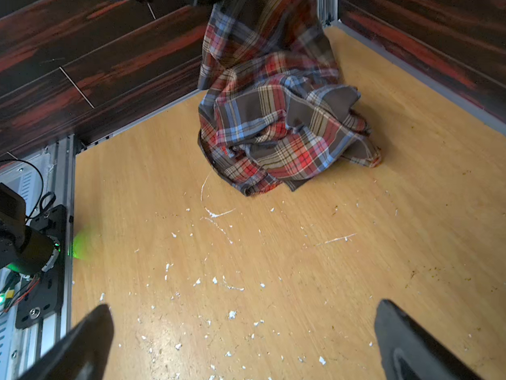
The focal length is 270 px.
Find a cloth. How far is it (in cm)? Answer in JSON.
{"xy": [282, 125], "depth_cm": 40.4}
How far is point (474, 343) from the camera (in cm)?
28.2
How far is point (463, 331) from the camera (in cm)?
29.0
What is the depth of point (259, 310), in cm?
35.2
